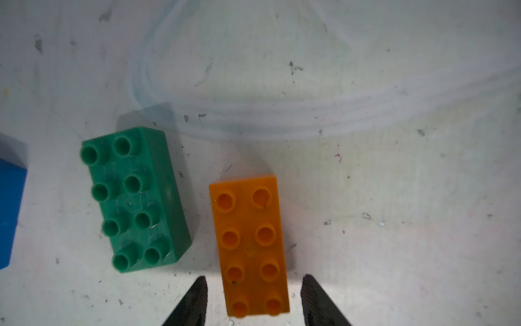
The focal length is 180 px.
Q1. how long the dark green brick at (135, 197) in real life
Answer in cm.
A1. 6.3

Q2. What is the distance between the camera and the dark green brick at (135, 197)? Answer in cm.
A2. 8.9

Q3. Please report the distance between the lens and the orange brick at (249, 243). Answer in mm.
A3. 86

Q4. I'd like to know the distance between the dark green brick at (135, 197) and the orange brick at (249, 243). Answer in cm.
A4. 5.9

